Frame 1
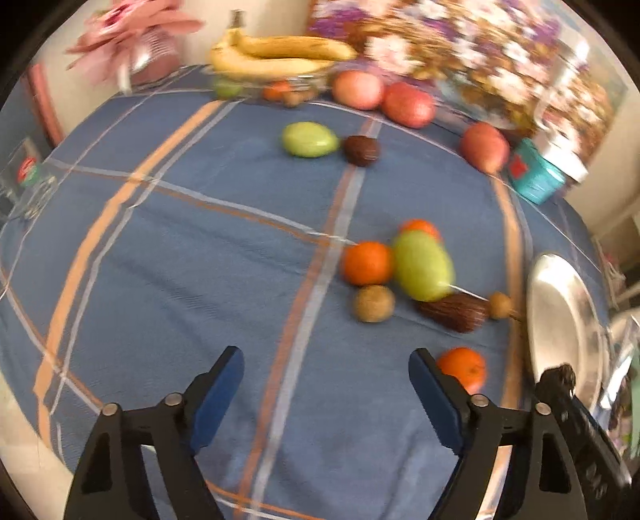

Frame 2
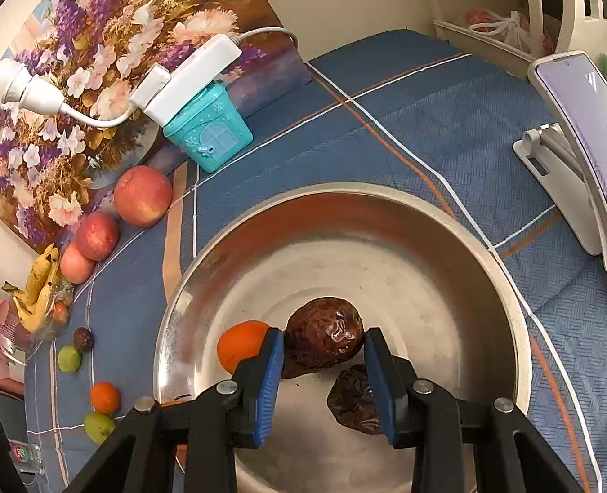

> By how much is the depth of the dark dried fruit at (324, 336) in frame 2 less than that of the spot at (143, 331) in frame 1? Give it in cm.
3.2 cm
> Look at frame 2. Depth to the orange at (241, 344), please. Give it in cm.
14.3 cm
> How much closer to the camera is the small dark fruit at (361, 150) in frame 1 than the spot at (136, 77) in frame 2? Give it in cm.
3.3 cm
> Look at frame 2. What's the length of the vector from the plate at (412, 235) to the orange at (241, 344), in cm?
11.4 cm
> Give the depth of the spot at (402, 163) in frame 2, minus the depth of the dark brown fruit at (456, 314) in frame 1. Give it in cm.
3.4 cm
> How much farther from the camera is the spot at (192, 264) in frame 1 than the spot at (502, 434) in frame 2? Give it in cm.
12.4 cm
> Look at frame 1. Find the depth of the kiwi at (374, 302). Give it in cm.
16.1 cm
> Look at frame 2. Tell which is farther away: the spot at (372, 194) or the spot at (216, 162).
the spot at (216, 162)
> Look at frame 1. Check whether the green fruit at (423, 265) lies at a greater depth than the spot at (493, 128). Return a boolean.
false
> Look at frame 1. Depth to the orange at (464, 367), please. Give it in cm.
14.0 cm
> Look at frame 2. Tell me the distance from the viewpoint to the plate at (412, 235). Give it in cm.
15.0 cm
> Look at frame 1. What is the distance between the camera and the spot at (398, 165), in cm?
24.7 cm
